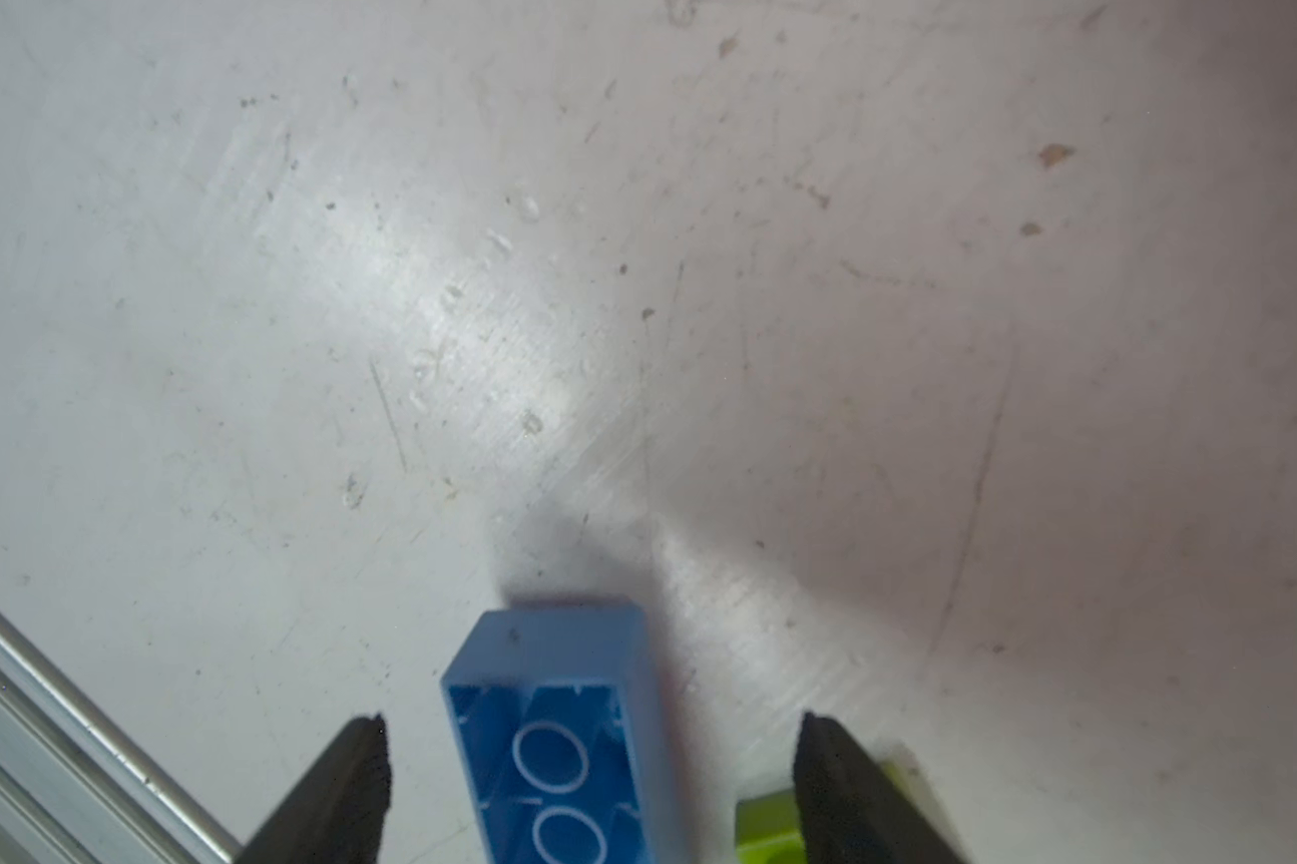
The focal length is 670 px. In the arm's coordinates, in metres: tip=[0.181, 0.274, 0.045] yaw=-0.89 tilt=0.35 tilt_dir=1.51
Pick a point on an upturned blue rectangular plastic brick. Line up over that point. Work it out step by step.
Upturned blue rectangular plastic brick: at (573, 815)
Where the gripper would land: (597, 690)
Offset right in the picture: about -0.003 m
Offset up in the picture: about -0.022 m
Picture right, in the arm's axes = (cos(yaw), sin(yaw)) = (cos(-0.89), sin(-0.89)) = (0.629, -0.777)
Picture up, in the arm's axes = (-sin(yaw), cos(yaw)) = (0.777, 0.629)
Move = offset right * picture right + offset up * picture up = -0.003 * (0.629, -0.777) + (-0.022) * (0.777, 0.629) = (-0.019, -0.012) m
New position = tip + move = (0.181, 0.274) + (-0.019, -0.012) = (0.162, 0.262) m
Distance to move = sqrt((-0.019)^2 + (-0.012)^2) = 0.022 m
Already lined up (within 0.02 m)? 0.022 >= 0.02, so no
